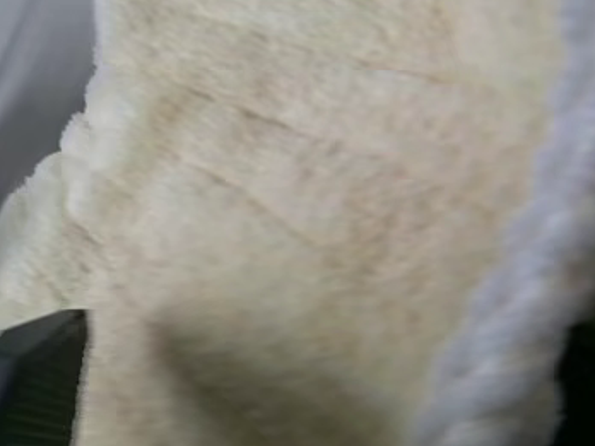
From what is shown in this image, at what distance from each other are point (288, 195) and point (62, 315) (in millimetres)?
37

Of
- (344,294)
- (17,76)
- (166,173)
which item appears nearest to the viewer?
(344,294)

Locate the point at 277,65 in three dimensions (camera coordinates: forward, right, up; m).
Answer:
(0.112, -0.003, 0.025)

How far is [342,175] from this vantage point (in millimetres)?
94

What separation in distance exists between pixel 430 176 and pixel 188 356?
0.044 metres

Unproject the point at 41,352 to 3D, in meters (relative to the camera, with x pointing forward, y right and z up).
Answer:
(0.078, -0.031, -0.016)

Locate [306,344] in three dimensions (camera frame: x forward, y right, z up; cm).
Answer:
(8.8, 0.1, -1.6)

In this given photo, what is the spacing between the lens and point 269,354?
9.2 centimetres

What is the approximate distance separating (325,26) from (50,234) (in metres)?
0.076

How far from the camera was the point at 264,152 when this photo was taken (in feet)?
0.353

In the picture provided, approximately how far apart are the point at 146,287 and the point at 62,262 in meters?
0.033

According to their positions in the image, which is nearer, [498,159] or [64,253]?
[498,159]

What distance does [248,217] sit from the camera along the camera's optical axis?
104 millimetres

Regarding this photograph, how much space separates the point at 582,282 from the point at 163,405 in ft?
0.192

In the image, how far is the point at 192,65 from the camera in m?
0.129

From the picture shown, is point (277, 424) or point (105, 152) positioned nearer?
point (277, 424)

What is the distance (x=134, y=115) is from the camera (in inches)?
5.42

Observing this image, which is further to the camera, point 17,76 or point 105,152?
point 17,76

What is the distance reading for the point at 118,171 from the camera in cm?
13.5

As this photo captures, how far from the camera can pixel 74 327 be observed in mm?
83

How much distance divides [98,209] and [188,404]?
0.054 metres

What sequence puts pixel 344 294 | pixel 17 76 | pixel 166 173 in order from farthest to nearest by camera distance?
pixel 17 76, pixel 166 173, pixel 344 294

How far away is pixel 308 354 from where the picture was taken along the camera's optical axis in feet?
0.288
